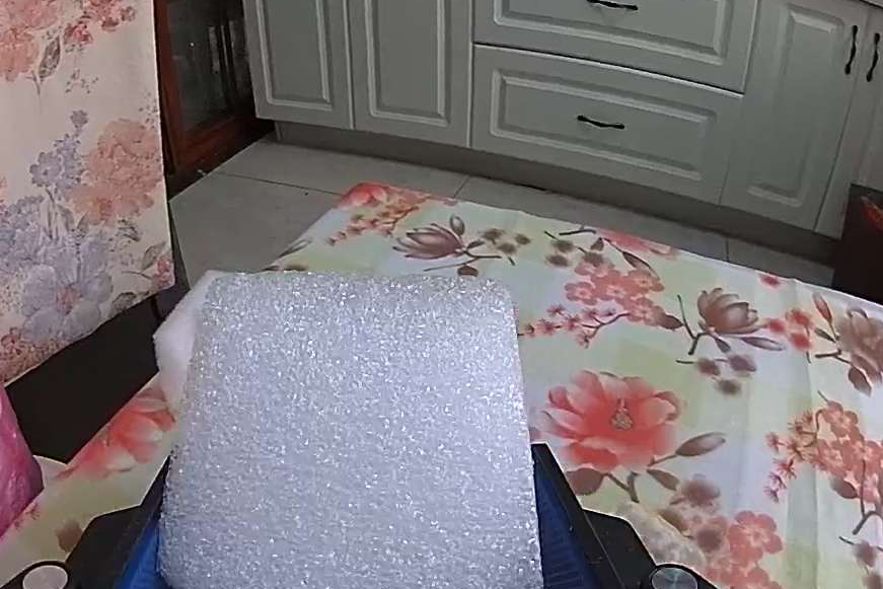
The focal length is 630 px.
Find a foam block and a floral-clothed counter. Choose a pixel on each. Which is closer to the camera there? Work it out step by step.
Foam block: pixel (353, 448), depth ≈ 9.7 cm
Floral-clothed counter: pixel (814, 448), depth ≈ 27.8 cm
Depths: 9.7 < 27.8
Closer: foam block
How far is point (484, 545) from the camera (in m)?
0.086
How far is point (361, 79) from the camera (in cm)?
178.9
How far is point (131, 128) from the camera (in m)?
0.649
